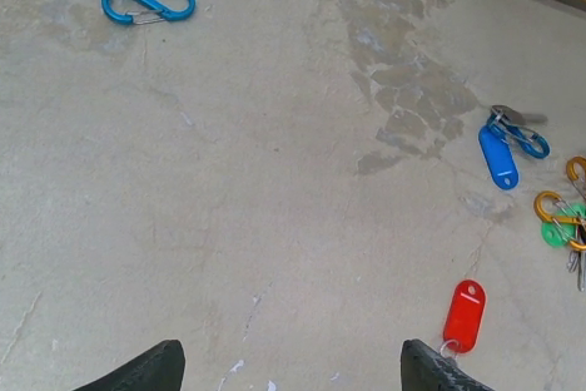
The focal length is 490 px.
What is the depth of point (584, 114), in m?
0.383
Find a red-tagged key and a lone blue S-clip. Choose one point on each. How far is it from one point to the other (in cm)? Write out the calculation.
Red-tagged key: pixel (465, 312), depth ≈ 30.7 cm
Lone blue S-clip: pixel (148, 0), depth ≈ 27.4 cm
Offset in the image plane ≈ 26.1 cm
Depth offset = 30.7 − 27.4 = 3.3 cm
Total distance = √(offset in the image plane² + depth offset²) = √(26.1² + 3.3²) = 26.3 cm
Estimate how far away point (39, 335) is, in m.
0.230
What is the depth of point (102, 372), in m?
0.236
